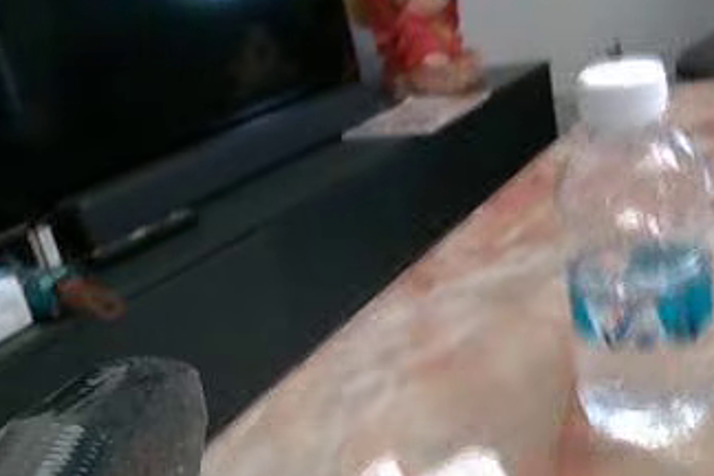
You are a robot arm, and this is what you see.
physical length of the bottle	14.7cm
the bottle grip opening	5.0cm
